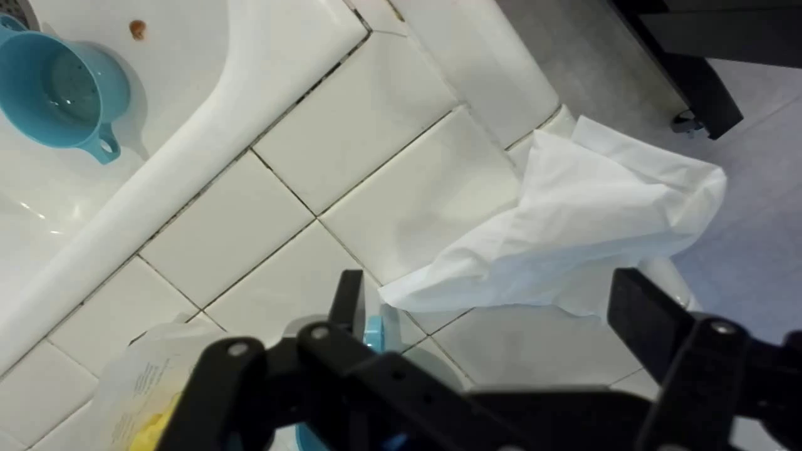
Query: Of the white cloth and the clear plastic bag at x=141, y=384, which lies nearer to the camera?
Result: The white cloth.
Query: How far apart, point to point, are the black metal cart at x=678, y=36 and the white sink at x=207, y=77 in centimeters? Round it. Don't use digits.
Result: Seventy-nine centimetres.
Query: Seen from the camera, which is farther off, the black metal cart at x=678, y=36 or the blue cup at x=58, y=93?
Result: The black metal cart.
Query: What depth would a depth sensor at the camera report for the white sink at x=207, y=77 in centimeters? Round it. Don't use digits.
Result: Forty-one centimetres.
